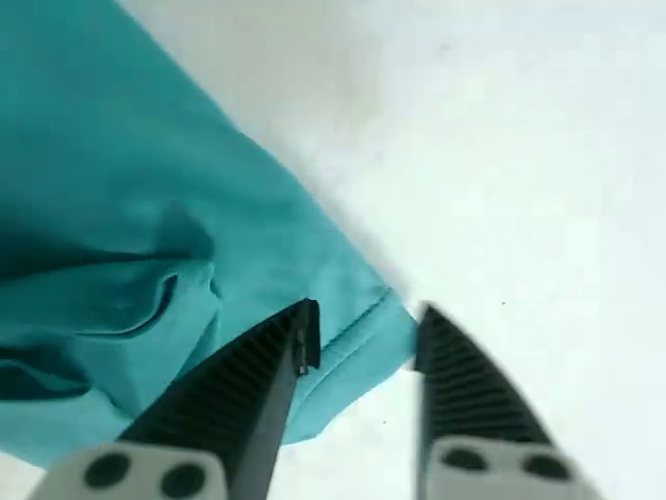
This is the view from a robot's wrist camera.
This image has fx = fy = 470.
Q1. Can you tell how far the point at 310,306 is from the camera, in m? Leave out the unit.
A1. 0.133

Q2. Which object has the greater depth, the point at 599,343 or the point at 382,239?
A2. point at 599,343

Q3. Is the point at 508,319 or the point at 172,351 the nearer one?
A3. point at 172,351

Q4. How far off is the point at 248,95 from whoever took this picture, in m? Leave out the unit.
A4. 0.170

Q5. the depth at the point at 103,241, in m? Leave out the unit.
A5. 0.165

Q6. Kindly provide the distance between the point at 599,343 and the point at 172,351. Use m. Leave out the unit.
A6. 0.189

